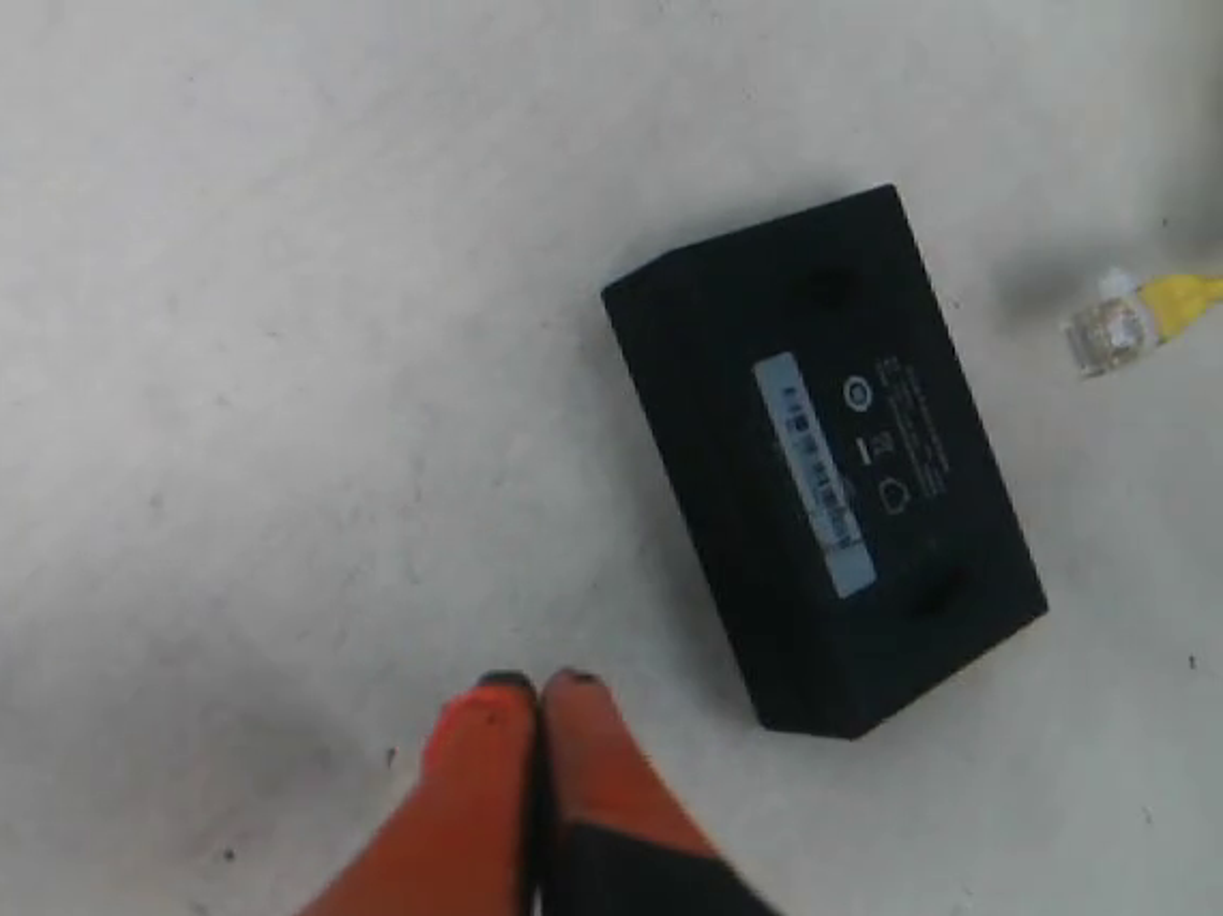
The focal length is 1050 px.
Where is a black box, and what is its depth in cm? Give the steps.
Position in the image: (801, 385)
Opposite edges: (745, 230), (916, 695)
Size in pixels = sqrt((916 - 745)**2 + (695 - 230)**2) = 495 px
True size ~ 7.9 cm
Distance from the camera = focal length * true size / size in pixels = 1050 * 7.9 / 495 = 16.8 cm
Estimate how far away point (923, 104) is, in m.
0.23
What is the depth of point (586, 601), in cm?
17.0
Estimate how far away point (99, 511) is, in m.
0.14
